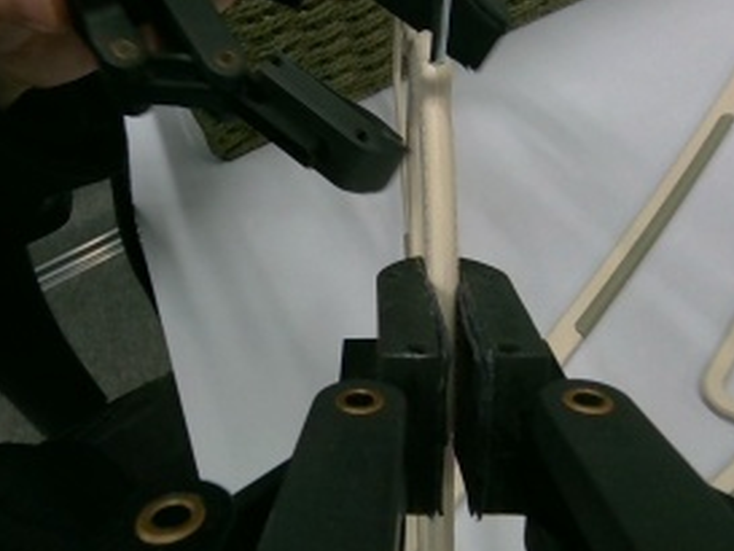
The z-distance from the camera to the surface at (116, 307) is 49.1 inches.
The z-distance from the camera to the surface at (700, 124) is 11.1 inches.
The z-distance from the camera to the surface at (159, 280) is 12.3 inches.
The z-distance from the camera to the surface at (208, 313) is 11.4 inches.
The z-distance from the camera to the surface at (205, 259) is 12.4 inches.
The z-distance from the camera to the surface at (582, 253) is 10.1 inches.
